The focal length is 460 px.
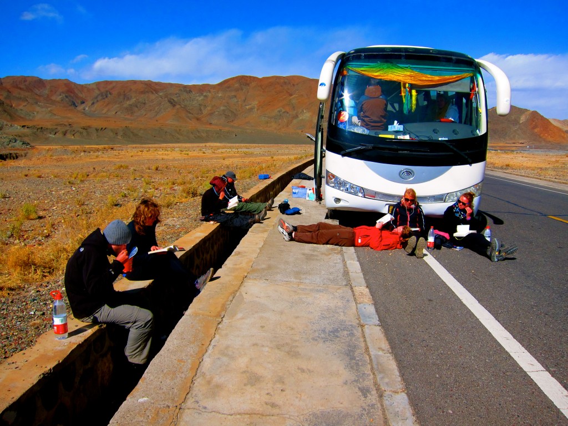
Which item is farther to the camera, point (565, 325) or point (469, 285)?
point (469, 285)

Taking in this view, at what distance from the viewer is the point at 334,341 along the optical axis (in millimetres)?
4035

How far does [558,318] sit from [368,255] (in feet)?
9.48

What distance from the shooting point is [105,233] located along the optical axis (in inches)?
162

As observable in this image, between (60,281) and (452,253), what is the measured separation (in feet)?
19.0

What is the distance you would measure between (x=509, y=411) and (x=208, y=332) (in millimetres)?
2477

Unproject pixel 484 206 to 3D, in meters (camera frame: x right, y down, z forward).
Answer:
(5.55, -0.19, 12.66)

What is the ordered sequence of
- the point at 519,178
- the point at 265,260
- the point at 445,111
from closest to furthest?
the point at 265,260 < the point at 445,111 < the point at 519,178

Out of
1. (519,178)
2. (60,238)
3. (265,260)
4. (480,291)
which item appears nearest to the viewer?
(480,291)

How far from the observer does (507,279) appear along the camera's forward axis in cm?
601

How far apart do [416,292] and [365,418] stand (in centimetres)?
270

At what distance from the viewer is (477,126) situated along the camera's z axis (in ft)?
25.0

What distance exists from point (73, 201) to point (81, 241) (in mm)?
8020

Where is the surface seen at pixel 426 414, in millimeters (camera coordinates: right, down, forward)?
(971, 1367, 3109)

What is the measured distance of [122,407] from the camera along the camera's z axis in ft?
10.1

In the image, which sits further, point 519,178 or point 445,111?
point 519,178

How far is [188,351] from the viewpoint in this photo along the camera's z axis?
3844mm

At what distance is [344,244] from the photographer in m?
7.41

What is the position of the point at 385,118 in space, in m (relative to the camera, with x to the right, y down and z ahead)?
(1.69, -1.57, 7.65)

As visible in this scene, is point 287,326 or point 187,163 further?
point 187,163

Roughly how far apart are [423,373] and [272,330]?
1.36 meters

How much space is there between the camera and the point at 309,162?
28.4 m

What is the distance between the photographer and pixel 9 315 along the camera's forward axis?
15.6 ft
